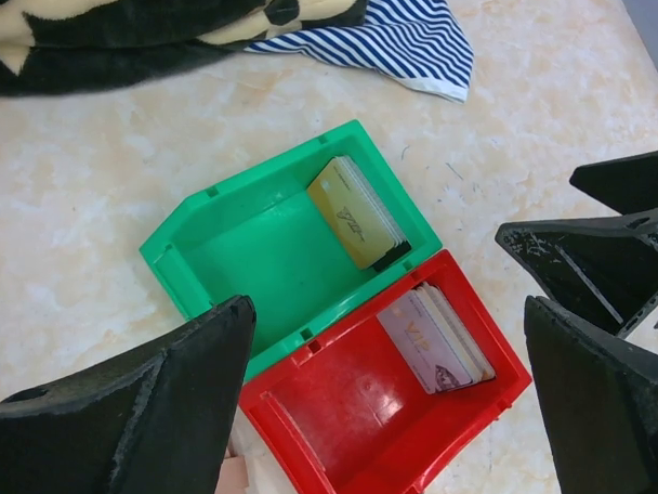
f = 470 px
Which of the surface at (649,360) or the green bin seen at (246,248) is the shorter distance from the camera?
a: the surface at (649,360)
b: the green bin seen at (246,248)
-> a
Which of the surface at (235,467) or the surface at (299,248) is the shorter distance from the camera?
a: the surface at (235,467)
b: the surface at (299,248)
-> a
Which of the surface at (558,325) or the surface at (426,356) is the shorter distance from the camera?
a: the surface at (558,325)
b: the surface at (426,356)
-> a
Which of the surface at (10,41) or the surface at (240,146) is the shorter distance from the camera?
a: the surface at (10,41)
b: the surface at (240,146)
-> a
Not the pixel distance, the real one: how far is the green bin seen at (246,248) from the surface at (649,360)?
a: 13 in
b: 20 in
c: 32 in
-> a
